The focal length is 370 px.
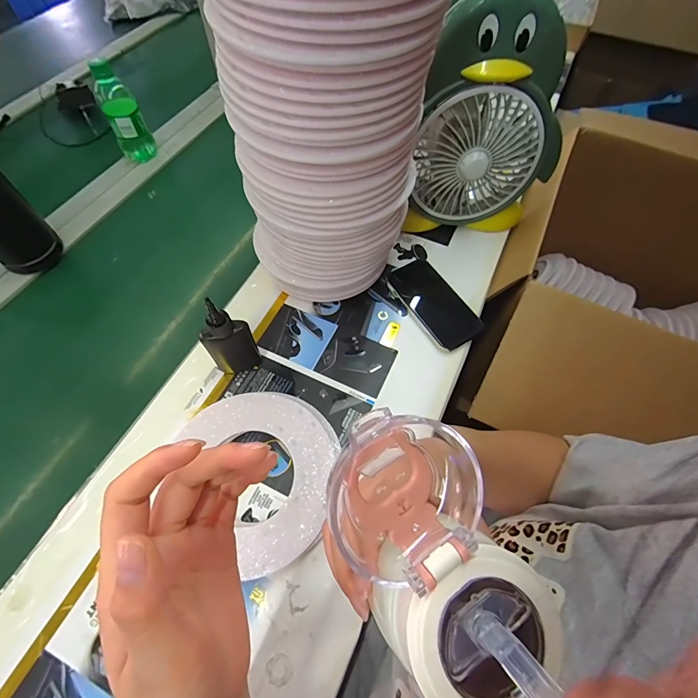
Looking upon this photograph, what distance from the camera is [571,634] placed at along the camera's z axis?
0.777ft

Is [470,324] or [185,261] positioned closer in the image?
[470,324]

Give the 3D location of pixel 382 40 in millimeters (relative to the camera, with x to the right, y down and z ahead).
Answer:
(24, -223, 266)

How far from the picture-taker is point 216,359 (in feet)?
1.50

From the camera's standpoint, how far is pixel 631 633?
213mm

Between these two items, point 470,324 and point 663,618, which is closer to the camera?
point 663,618

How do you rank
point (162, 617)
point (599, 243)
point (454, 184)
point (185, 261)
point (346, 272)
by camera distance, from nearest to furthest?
point (162, 617)
point (346, 272)
point (454, 184)
point (185, 261)
point (599, 243)

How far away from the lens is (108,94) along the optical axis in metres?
0.61

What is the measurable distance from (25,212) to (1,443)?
0.33 m

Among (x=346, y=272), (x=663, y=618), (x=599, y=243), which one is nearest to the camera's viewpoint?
(x=663, y=618)

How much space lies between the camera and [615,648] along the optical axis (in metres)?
0.21

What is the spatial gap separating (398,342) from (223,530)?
35.6 centimetres

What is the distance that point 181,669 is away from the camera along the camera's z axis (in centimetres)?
14.0

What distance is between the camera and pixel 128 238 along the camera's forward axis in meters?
0.63

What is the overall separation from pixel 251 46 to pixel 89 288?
19.49 inches

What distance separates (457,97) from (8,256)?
66.2cm

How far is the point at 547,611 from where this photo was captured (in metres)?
0.14

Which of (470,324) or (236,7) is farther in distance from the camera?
(470,324)

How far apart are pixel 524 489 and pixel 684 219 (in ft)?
2.60

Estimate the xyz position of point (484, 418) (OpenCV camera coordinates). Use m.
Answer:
(0.188, 0.096, 0.509)

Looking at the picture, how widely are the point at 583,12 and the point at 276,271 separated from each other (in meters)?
1.20

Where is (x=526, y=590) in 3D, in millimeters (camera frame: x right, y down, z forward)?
(71, 97, 147)

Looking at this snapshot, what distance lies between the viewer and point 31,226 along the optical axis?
1.765ft
